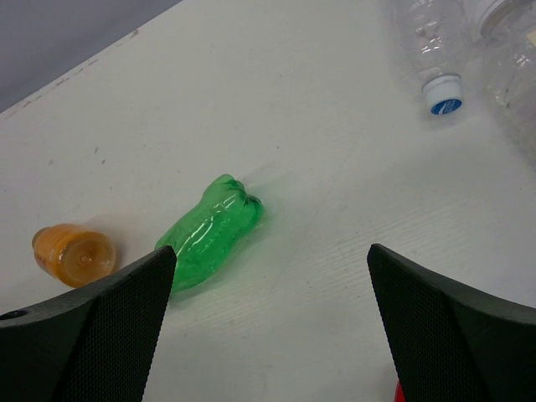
From the camera's view, would pushing the green bottle @ [203, 236] on its left side make it slide toward the small orange bottle @ [77, 255]?
=> No
Measured horizontally, which side edge of the photo is a longer distance from the small orange bottle @ [77, 255]: left or right?
=> Right
